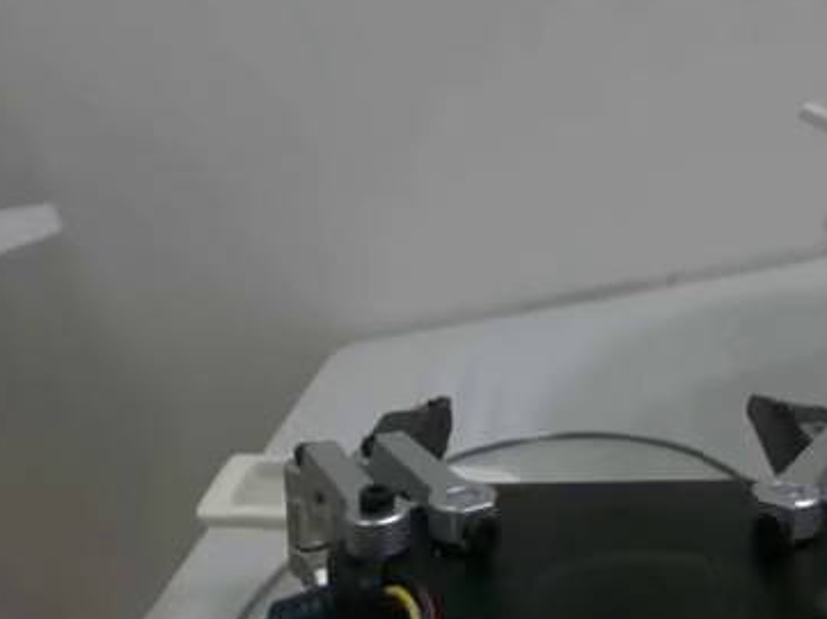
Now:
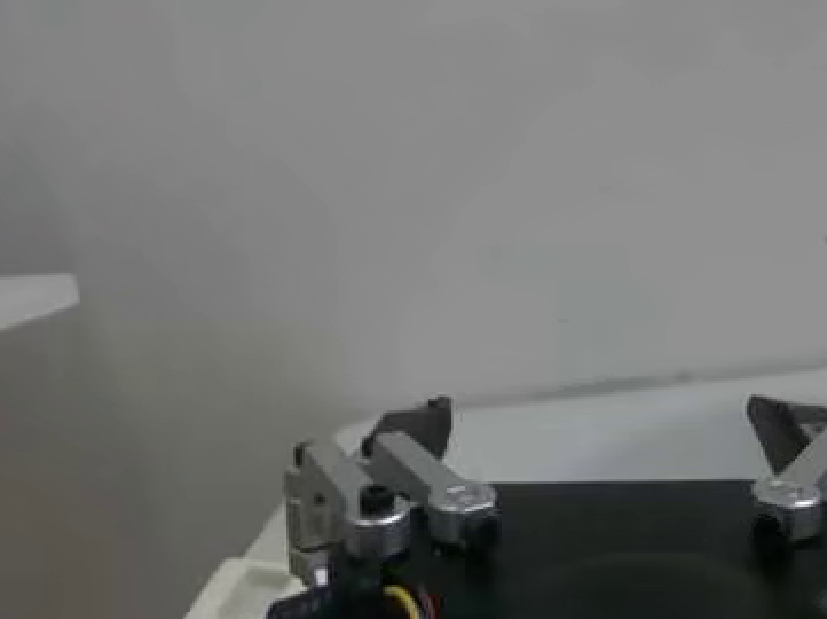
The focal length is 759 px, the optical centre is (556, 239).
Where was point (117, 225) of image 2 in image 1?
[90, 166]
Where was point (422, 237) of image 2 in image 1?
[400, 158]
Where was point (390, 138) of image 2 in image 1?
[360, 59]
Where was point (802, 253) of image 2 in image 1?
[779, 152]
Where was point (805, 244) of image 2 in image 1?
[781, 143]
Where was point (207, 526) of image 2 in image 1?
[208, 458]
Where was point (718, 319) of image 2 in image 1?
[698, 223]
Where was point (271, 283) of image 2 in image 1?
[251, 214]
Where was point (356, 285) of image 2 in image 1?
[337, 211]
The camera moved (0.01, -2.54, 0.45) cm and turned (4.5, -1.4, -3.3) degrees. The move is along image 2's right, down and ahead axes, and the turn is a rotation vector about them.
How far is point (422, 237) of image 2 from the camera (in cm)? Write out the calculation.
Same point in image 1: (400, 158)
Lens distortion: small
With the camera's turn undone = (400, 158) rotated by (-4.5, 1.4, 3.3) degrees = (423, 210)
Disparity in y = 210 - 237 = -27 px
Pixels from centre = 210 - 239 = -29 px
Depth = (focal length × move down - pixels from centre × move ahead) / disparity = (759 × (-2.54) - (-29) × 0.45) / (-27) = (-1927.86 - (-13.05)) / (-27) = -1914.81 / (-27) = 70.9 cm
